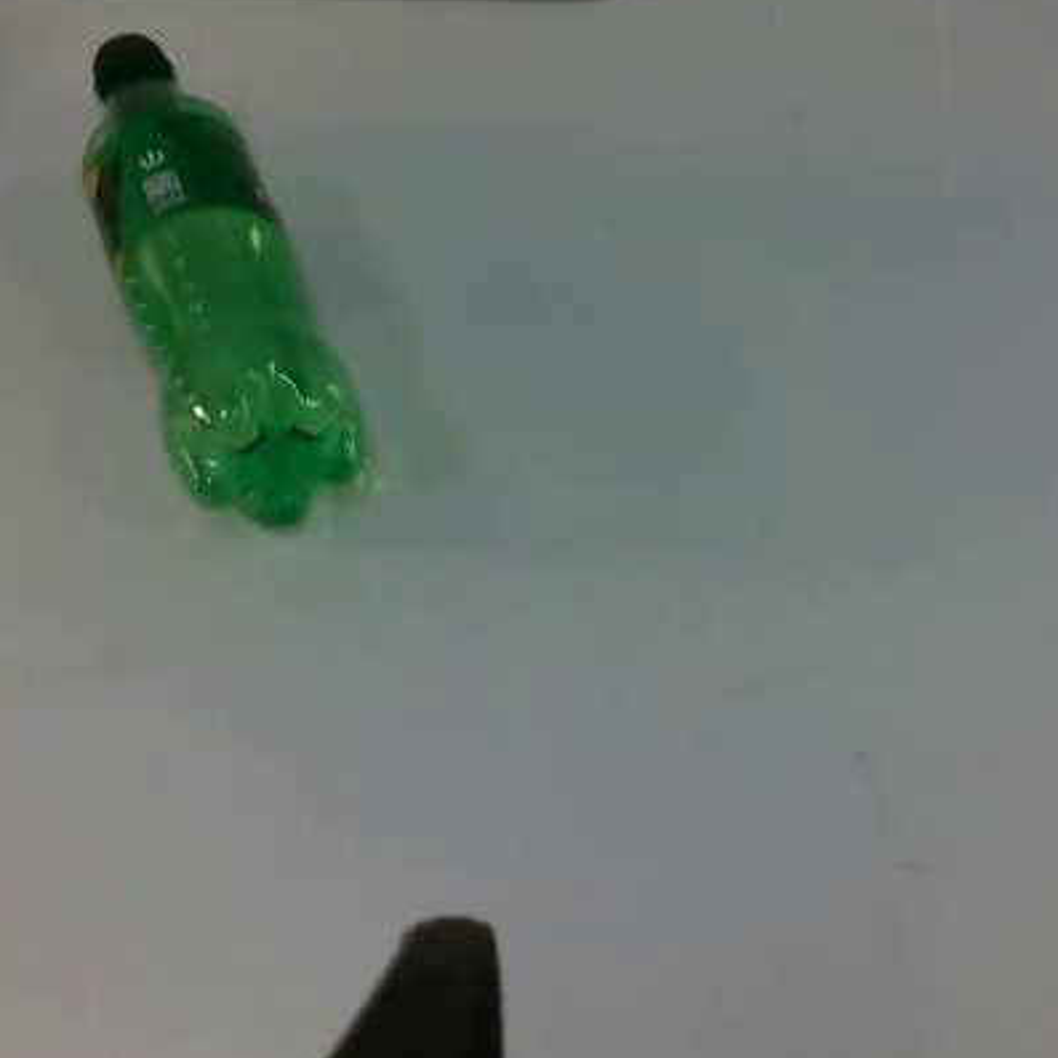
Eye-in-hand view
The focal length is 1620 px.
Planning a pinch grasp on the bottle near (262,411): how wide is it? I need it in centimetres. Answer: My estimate is 5.8 cm.
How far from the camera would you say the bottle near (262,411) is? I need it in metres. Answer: Roughly 0.500 m from the viewpoint.
